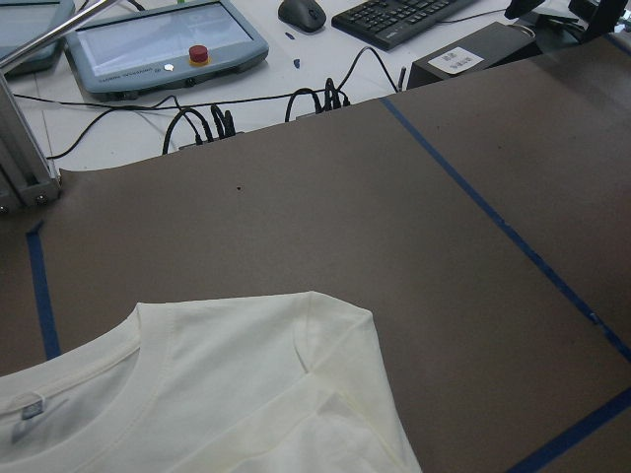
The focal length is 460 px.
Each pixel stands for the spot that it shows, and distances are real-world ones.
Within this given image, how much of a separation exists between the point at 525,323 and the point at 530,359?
0.103 feet

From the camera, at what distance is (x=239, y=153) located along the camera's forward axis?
0.488m

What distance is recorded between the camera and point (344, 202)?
45.0 cm

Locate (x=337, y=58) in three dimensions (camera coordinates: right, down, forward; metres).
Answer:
(0.039, -0.322, 0.816)

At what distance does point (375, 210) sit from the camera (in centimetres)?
44.5

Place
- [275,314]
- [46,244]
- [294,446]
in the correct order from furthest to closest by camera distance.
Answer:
[46,244] → [275,314] → [294,446]

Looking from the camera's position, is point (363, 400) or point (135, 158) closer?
point (363, 400)

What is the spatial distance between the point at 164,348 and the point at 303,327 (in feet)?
0.345

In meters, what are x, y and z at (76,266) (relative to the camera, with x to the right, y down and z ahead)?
(-0.202, 0.023, 0.387)

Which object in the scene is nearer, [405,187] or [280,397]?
[280,397]

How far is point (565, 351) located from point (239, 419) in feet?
0.836

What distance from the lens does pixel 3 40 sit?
0.755 metres

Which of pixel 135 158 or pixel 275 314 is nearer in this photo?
pixel 275 314

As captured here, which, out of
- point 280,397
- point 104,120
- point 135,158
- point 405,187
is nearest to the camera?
point 280,397

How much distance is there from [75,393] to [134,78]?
1.715 ft

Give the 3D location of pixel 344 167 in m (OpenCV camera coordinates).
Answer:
(0.030, -0.076, 0.482)

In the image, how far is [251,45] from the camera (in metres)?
0.764

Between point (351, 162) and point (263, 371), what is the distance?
24.6cm

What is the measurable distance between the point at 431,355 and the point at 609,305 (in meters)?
0.168

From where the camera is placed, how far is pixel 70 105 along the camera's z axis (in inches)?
27.33

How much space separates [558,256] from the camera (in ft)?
1.377

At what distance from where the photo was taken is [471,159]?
0.500 metres

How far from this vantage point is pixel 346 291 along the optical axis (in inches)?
15.17
